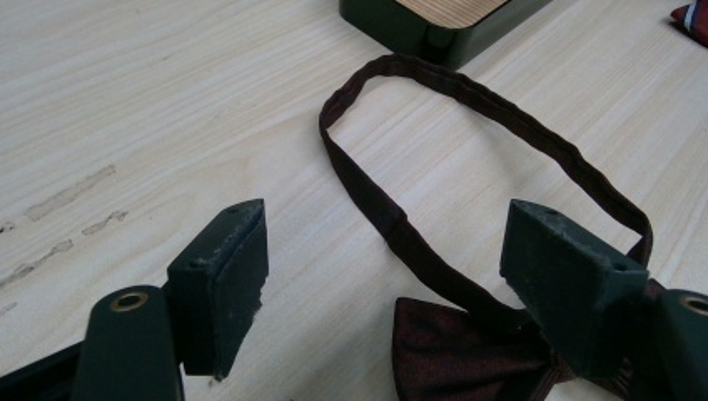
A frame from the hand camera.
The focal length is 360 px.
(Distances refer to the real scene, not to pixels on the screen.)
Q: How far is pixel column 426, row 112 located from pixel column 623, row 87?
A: around 12.9 cm
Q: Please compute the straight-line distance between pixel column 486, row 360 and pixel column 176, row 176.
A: around 15.1 cm
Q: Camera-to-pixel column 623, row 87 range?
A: around 22.0 cm
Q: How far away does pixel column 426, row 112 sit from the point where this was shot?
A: around 19.8 cm
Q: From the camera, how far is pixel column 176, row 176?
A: around 16.8 cm
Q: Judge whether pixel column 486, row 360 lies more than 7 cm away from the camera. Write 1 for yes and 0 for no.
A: 1
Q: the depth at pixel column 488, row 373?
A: around 12.4 cm
